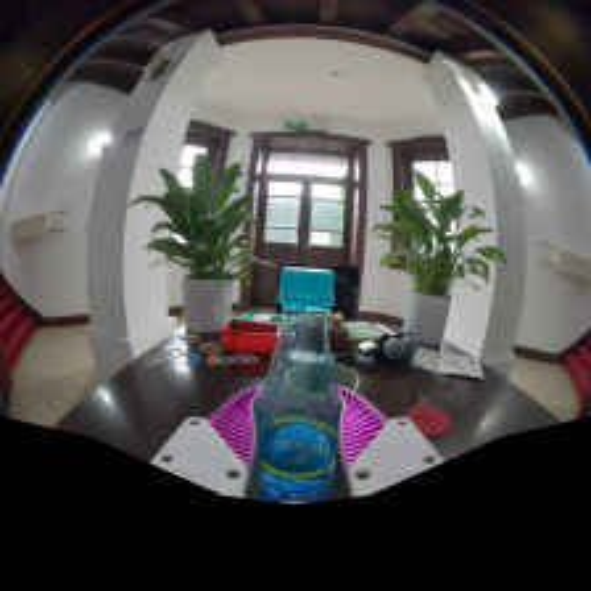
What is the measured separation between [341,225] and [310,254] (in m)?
0.714

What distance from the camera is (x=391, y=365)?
50.6 centimetres

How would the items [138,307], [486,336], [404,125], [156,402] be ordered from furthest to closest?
[404,125], [138,307], [486,336], [156,402]

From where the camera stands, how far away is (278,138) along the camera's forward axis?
2.996m

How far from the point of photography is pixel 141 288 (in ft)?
3.853

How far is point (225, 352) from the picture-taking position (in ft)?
1.728

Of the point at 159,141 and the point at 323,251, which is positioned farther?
the point at 323,251

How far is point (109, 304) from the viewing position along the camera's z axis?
1.028 metres

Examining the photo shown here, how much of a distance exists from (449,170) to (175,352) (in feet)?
11.939

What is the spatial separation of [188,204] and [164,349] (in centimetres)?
37.7

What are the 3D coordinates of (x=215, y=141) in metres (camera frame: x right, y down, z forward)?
(-1.357, -2.535, 3.010)

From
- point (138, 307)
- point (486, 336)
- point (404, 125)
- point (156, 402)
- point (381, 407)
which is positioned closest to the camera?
point (156, 402)

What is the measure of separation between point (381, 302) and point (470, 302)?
2.313 m

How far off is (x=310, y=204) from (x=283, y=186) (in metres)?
0.547

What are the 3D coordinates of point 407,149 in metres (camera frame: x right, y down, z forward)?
(1.715, -2.249, 2.724)

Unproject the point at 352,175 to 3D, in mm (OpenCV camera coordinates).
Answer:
(908, -1953, 3360)

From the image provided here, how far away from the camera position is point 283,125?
9.678 feet

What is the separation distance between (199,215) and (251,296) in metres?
3.258

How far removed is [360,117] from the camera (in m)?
2.682

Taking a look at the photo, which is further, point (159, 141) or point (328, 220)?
point (328, 220)

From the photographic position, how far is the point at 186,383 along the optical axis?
367 millimetres

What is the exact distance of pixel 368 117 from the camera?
2632 mm

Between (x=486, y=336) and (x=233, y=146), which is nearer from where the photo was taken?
(x=486, y=336)
